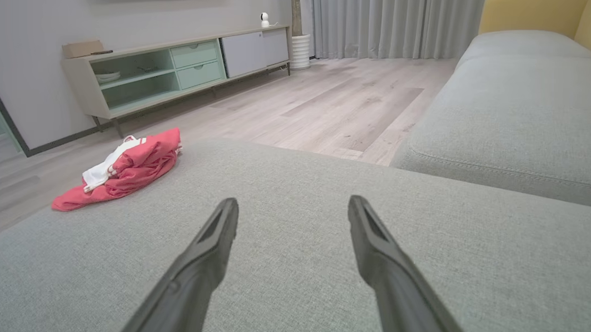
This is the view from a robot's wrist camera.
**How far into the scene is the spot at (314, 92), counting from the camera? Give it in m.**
2.334

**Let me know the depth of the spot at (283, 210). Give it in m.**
0.320

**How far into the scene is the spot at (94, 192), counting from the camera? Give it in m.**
0.394

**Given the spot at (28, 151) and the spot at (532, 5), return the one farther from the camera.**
spot at (532, 5)

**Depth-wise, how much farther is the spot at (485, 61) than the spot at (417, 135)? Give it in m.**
0.502

